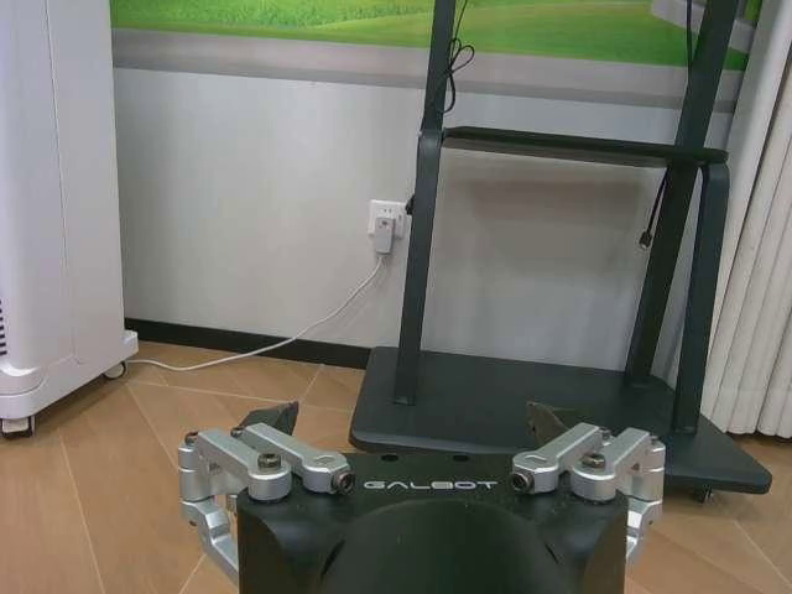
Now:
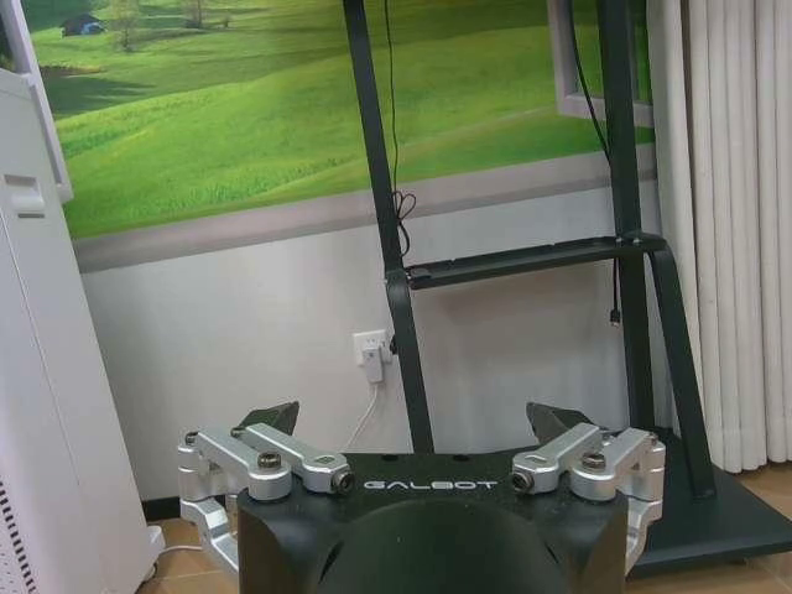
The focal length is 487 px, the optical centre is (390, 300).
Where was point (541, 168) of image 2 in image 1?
[613, 71]
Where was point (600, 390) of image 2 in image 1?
[605, 324]
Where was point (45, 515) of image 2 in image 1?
[25, 252]
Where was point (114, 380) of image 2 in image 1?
[124, 188]
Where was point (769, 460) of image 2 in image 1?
[757, 431]
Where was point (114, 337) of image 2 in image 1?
[134, 143]
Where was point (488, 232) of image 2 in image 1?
[538, 126]
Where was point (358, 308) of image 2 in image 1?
[383, 174]
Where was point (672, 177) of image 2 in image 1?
[754, 102]
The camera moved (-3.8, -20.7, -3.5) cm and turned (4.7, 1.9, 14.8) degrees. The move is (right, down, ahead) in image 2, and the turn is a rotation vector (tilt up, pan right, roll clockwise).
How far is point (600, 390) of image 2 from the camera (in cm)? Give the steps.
In image 1: (605, 324)
Lens distortion: small
Corrected for the turn = (605, 324) rotated by (-4.7, -1.9, -14.8) degrees = (591, 310)
Parallax in y = 310 − 390 = -80 px
Pixels from centre = 310 − 300 = 10 px
Depth = (focal length × move down − pixels from centre × move ahead) ÷ parallax = (487 × (-20.7) − 10 × (-3.5)) ÷ (-80) = (-10080.9 − (-35)) ÷ (-80) = -10045.9 ÷ (-80) = 125.6 cm
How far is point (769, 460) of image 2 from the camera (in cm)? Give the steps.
In image 1: (757, 431)
Lens distortion: small
Corrected for the turn = (757, 431) rotated by (-4.7, -1.9, -14.8) degrees = (764, 374)
Parallax in y = 374 − 460 = -86 px
Pixels from centre = 374 − 300 = 74 px
Depth = (focal length × move down − pixels from centre × move ahead) ÷ parallax = (487 × (-20.7) − 74 × (-3.5)) ÷ (-86) = (-10080.9 − (-259)) ÷ (-86) = -9821.9 ÷ (-86) = 114.2 cm
